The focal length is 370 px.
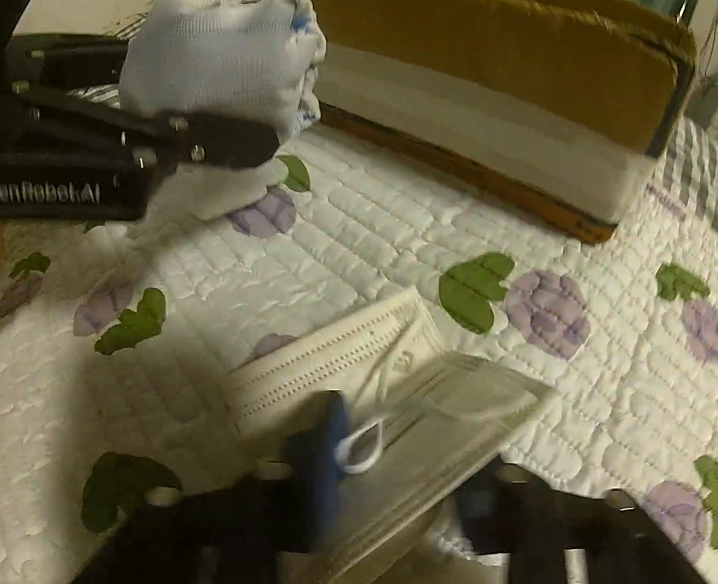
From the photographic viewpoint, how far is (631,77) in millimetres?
89

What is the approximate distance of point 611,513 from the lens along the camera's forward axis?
0.196 ft

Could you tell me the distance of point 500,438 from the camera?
0.084m

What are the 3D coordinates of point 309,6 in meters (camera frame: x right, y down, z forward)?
(-0.020, -0.100, 0.099)

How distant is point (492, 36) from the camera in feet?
0.379

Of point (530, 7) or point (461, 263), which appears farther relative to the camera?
point (461, 263)

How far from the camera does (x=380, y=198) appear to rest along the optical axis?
19.7cm

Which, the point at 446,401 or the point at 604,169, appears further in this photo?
the point at 604,169

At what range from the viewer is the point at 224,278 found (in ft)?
0.582

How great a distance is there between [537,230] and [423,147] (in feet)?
0.257

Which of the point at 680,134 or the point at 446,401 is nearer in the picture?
the point at 446,401

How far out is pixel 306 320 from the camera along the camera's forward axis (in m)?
0.160

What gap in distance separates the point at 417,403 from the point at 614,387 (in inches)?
3.73

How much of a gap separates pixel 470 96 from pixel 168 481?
20.2 cm

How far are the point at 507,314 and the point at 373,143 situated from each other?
0.459 feet

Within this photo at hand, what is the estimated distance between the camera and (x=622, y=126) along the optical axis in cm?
10.6

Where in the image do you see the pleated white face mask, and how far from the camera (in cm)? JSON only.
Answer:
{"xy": [393, 385], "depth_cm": 12.4}

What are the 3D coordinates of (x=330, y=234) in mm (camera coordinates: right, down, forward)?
(-15, -30, 189)
